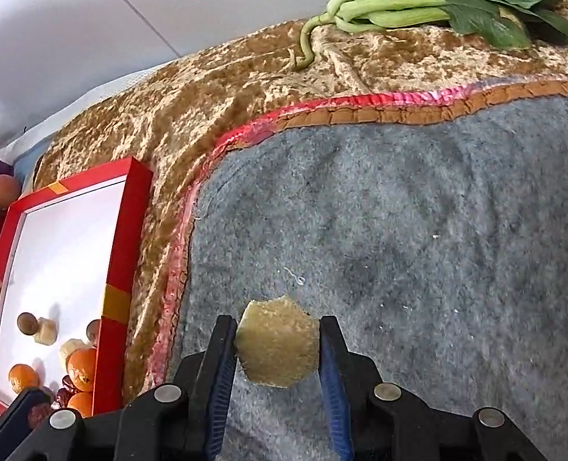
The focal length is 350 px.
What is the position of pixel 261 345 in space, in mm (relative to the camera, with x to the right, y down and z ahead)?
(-7, 37, 110)

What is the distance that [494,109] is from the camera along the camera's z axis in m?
0.17

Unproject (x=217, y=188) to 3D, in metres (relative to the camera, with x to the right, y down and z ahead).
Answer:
(-0.045, -0.029, 0.237)

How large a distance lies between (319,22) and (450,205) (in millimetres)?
202

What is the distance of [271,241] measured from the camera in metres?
0.22

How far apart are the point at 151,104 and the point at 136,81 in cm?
8.0

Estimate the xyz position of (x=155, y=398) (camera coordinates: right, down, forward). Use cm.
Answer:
(-3.1, 4.1, 7.5)

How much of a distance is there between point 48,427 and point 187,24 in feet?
1.23

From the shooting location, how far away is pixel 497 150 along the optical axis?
163 millimetres

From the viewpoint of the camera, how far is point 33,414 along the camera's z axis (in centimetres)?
12.3

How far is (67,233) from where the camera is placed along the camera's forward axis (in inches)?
12.89

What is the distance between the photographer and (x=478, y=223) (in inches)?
6.52

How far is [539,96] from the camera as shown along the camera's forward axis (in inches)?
6.14

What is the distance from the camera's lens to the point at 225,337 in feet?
0.34

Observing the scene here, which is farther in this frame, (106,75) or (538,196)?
(106,75)

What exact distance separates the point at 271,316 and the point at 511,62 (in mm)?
230

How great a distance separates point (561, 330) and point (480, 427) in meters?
0.11

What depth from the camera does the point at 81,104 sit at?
0.42 metres

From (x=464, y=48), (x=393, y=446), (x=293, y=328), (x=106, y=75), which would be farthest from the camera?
(x=106, y=75)

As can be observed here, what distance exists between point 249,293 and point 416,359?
0.11 m

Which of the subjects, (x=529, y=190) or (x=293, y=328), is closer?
(x=293, y=328)

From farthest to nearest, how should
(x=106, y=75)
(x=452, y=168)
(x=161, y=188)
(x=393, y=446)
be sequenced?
(x=106, y=75)
(x=161, y=188)
(x=452, y=168)
(x=393, y=446)

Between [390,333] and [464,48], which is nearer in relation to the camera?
[390,333]
